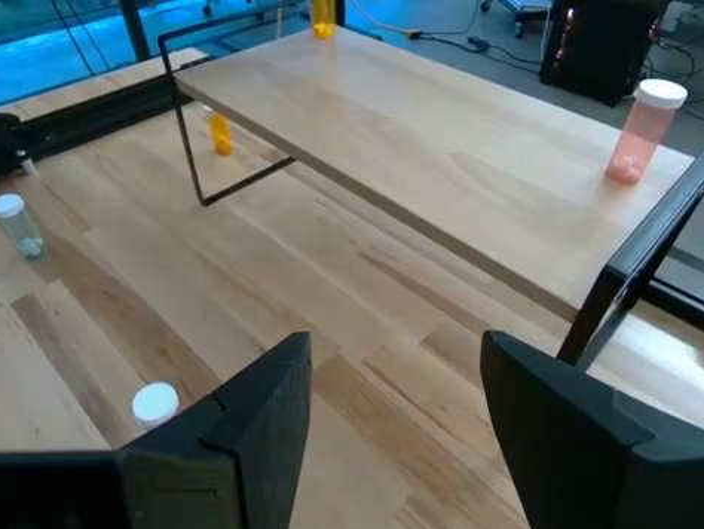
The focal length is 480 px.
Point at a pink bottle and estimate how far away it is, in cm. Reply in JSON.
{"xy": [661, 95], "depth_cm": 28.3}
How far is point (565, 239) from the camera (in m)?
0.281
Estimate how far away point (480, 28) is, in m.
3.347
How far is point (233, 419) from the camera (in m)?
0.066
